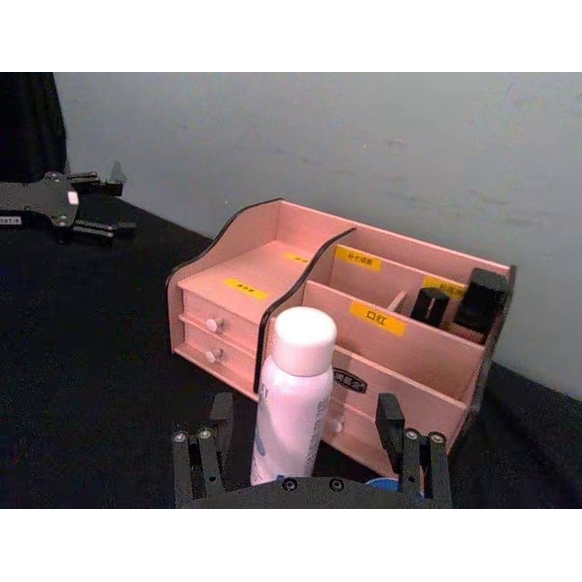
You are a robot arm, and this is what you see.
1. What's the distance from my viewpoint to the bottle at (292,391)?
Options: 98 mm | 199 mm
199 mm
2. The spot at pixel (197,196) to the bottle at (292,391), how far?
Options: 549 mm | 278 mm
549 mm
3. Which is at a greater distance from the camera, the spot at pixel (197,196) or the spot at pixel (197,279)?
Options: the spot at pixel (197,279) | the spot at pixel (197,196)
the spot at pixel (197,196)
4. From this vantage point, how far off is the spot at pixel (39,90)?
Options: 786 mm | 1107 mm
786 mm
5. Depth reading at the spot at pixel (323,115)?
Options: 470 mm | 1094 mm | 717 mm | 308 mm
470 mm
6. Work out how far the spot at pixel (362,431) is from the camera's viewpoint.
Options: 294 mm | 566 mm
294 mm
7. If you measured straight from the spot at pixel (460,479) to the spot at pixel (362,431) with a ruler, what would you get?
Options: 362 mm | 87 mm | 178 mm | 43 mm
87 mm
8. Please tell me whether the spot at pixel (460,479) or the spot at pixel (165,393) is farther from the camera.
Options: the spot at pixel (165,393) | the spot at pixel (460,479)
the spot at pixel (165,393)
